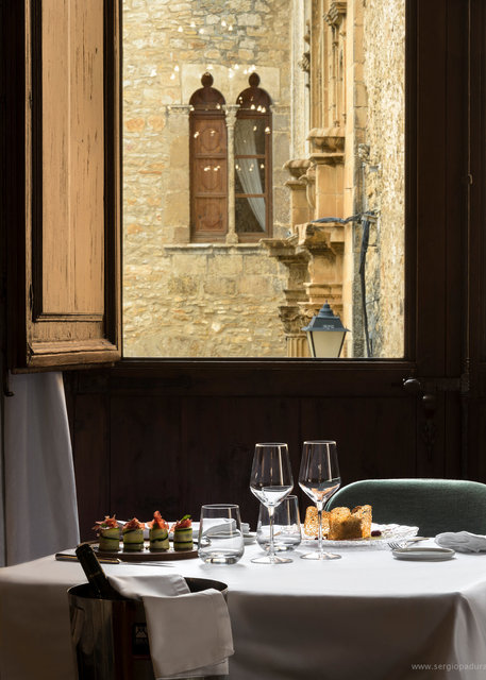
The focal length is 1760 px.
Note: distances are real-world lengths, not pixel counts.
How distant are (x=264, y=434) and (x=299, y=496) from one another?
0.27m

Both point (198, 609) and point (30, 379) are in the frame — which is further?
point (30, 379)

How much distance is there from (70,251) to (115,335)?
2.11ft

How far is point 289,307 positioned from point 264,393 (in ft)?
1.59

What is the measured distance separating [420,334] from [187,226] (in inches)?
40.6

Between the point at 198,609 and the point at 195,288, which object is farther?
the point at 195,288

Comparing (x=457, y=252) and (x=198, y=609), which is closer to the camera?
(x=198, y=609)

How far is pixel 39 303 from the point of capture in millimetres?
4618

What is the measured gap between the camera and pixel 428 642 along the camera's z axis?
269cm

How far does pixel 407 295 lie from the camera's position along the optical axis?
6.36 meters

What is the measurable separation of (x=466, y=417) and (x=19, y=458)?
1.94 m

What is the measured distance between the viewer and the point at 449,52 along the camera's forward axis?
6.33 m

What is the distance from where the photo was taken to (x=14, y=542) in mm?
5044

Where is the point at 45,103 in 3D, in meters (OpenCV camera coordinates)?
(-0.54, -0.64, 4.77)

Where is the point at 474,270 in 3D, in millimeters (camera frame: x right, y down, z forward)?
(832, -250, 6311)

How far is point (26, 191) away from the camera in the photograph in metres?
4.44

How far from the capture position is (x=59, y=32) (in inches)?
195

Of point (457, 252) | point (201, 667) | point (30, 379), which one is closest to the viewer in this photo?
point (201, 667)

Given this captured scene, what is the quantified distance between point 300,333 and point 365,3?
4.25 ft

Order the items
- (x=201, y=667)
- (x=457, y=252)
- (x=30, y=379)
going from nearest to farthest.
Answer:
(x=201, y=667)
(x=30, y=379)
(x=457, y=252)

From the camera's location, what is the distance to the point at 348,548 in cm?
345

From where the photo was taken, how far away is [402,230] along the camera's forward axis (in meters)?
6.46

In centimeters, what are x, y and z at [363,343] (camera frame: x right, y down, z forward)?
(45, 1, 652)
